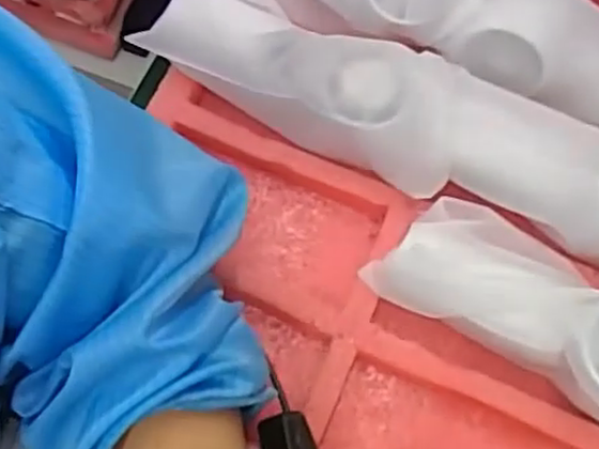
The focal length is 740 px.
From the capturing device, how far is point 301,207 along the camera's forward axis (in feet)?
1.485

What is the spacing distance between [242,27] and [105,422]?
9.49 inches

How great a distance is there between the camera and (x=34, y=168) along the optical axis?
287 millimetres

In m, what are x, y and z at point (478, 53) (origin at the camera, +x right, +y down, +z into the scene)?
(0.104, -0.100, 0.442)

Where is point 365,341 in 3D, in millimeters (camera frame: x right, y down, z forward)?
(36, 64, 414)

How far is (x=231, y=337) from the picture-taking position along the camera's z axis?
0.348 meters

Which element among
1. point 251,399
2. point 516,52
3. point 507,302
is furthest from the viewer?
point 516,52

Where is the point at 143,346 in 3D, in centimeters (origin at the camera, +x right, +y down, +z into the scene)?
(-6.5, 5.1, 30.7)

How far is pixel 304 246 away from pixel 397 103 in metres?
0.100

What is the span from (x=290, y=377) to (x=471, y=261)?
0.385 ft

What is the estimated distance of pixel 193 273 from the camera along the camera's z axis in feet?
1.083

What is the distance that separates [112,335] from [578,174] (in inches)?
10.22

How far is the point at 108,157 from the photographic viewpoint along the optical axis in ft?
1.048

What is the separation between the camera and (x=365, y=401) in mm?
414

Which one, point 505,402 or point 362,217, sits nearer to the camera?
point 505,402

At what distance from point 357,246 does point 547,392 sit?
129 millimetres

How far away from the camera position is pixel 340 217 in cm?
45.4

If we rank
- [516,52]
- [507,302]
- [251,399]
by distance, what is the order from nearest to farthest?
[251,399] < [507,302] < [516,52]

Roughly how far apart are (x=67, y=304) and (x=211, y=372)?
70mm

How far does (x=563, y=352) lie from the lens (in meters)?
0.384

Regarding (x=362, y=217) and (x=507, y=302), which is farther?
(x=362, y=217)

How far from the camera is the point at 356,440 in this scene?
0.409 m
